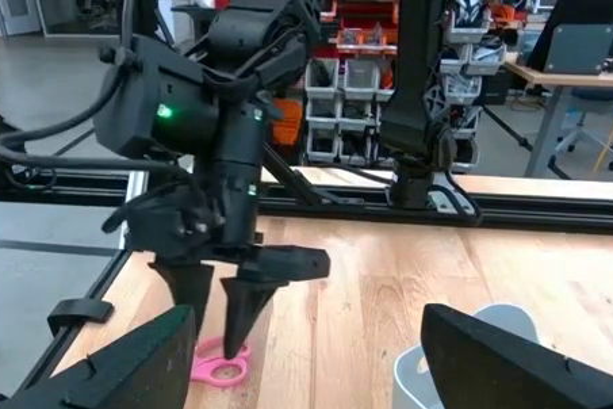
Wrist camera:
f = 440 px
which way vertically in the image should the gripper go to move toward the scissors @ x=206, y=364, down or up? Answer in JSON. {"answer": "down"}
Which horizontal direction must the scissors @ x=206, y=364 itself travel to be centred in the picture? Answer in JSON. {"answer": "right"}
